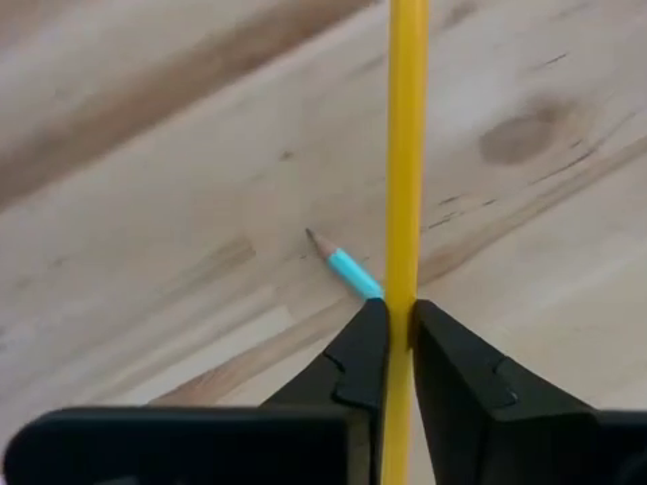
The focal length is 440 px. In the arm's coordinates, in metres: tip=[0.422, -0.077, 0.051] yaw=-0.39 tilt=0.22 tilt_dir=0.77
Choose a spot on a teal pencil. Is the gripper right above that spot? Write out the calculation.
Teal pencil: pixel (347, 268)
Where the gripper would land: (380, 273)
Gap right in the image ≈ -0.013 m
Gap up in the image ≈ 0.002 m
Image right, in the arm's axes = (cos(yaw), sin(yaw)) = (cos(-0.39), sin(-0.39)) = (0.925, -0.380)
Image up, in the arm's axes = (-sin(yaw), cos(yaw)) = (0.380, 0.925)
Move = gap right * image right + gap up * image up = -0.013 * (0.925, -0.380) + 0.002 * (0.380, 0.925) = (-0.011, 0.007) m
New position = tip + move = (0.422, -0.077) + (-0.011, 0.007) = (0.411, -0.070) m
Length of the move = sqrt((-0.011)^2 + 0.007^2) = 0.013 m
Lined up (within 0.02 m)? 0.013 < 0.02, so yes
